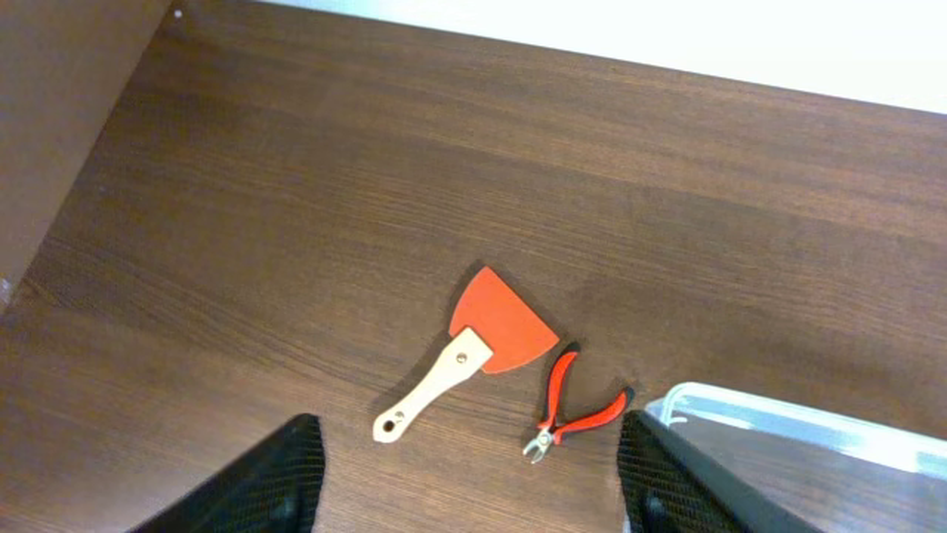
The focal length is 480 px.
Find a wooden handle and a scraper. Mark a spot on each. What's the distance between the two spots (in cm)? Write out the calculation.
Wooden handle: pixel (465, 354), depth ≈ 44.5 cm
Scraper: pixel (500, 335), depth ≈ 45.1 cm
Gap across the image ≈ 3.7 cm
Depth gap = 45.1 - 44.5 = 0.6 cm
Straight-line distance = √(gap across the image² + depth gap²) = √(3.7² + 0.6²) = 3.7 cm
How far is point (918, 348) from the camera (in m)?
0.432
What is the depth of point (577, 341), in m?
0.455
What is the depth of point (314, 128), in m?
0.545
